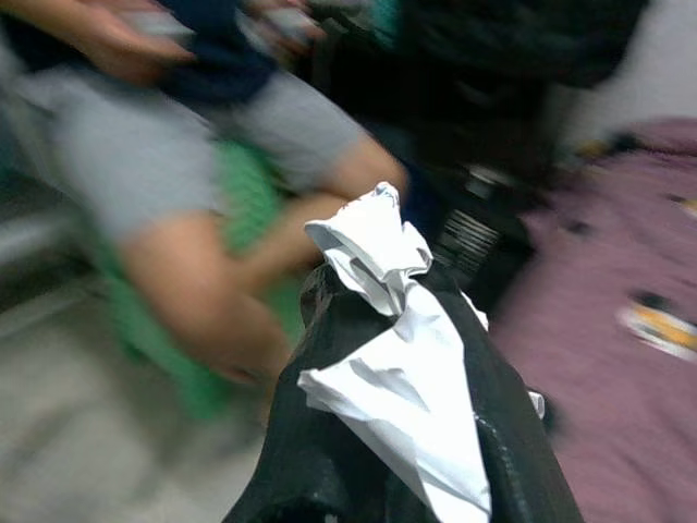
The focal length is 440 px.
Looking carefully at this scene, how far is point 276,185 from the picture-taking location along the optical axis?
86.5cm

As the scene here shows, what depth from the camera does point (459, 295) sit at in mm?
70

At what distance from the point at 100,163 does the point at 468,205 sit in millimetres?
739

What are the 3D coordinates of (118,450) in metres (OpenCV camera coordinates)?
(-0.460, 0.385, 0.890)

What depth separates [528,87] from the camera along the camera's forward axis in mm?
879

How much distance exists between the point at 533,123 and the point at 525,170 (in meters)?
0.112

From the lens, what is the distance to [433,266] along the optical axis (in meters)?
0.075

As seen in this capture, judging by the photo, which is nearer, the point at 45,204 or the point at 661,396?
the point at 661,396

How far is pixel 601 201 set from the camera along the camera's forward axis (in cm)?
87.9

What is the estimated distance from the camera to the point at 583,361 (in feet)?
1.705

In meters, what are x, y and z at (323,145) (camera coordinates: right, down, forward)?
(-0.043, -0.201, 0.795)

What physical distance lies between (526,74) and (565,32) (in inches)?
3.66

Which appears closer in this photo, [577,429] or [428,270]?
[428,270]

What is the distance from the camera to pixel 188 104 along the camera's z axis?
0.675 metres

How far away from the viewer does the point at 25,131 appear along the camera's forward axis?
40.34 inches

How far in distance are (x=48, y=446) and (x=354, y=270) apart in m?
1.085

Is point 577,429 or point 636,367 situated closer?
point 577,429
